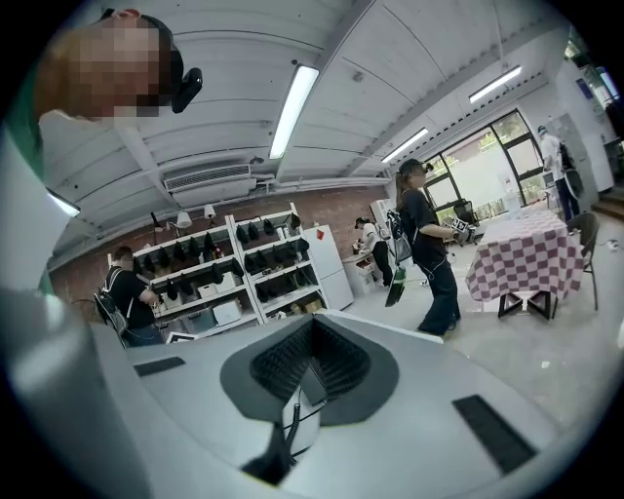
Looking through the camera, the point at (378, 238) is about 2.7 metres away.
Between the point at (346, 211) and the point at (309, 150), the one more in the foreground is the point at (309, 150).
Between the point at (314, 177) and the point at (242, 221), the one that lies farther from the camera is the point at (314, 177).
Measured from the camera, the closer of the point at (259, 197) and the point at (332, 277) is the point at (332, 277).
